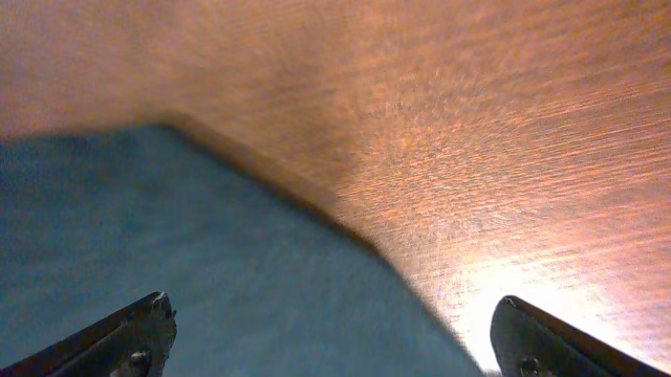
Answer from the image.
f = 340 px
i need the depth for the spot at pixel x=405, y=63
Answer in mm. 170 millimeters
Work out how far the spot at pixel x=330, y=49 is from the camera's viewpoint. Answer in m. 0.173 meters
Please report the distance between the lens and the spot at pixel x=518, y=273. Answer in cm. 16.7 centimeters
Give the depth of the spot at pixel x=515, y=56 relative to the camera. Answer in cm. 16.6 centimeters
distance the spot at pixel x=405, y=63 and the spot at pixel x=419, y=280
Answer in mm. 109 millimeters
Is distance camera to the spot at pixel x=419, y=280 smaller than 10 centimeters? No
